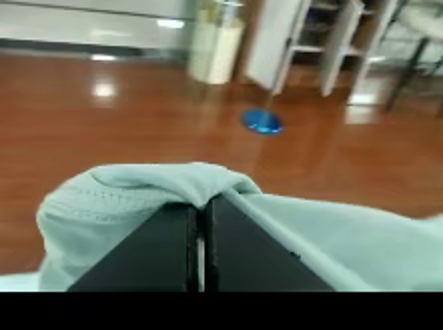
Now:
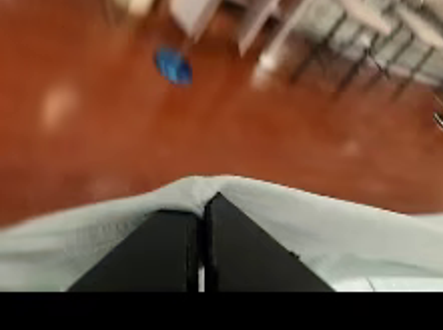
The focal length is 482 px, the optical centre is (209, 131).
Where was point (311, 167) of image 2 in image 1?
[424, 188]
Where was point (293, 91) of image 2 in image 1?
[389, 116]
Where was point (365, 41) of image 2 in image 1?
out of view
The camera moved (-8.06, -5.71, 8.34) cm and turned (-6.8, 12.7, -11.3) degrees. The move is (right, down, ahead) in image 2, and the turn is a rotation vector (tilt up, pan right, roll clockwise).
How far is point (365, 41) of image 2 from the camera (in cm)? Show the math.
In image 1: out of view, so can't triangulate
Depth ≈ 485.1 cm
